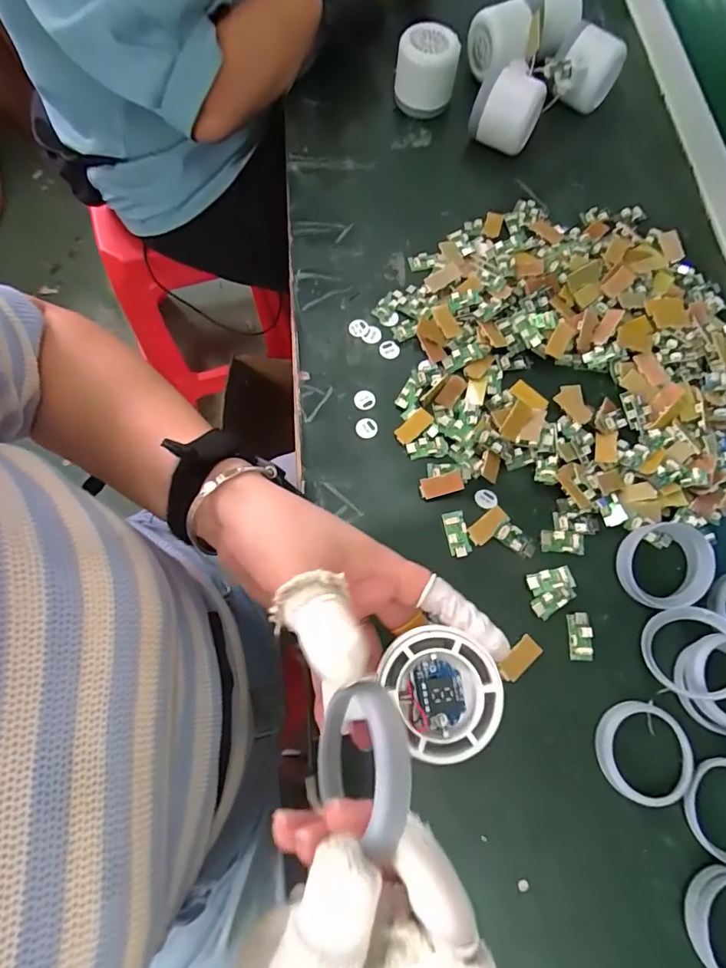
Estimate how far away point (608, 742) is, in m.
0.31
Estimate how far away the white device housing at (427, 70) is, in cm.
49.1
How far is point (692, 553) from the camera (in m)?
0.33
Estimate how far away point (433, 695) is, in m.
0.22
